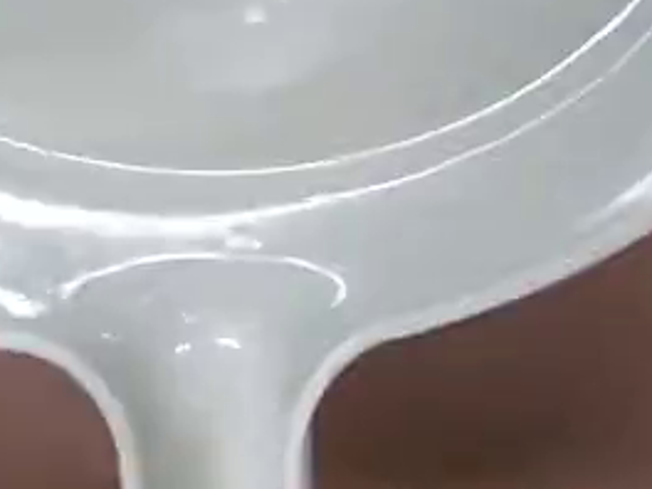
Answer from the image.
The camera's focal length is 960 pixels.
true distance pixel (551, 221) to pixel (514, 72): 4.0 centimetres
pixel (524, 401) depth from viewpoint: 33.5 centimetres
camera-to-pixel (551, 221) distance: 17.0 centimetres
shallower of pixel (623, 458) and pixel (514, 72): pixel (514, 72)
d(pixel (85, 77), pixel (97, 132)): 1.1 centimetres
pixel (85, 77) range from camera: 19.8 centimetres
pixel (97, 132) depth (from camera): 19.8 centimetres
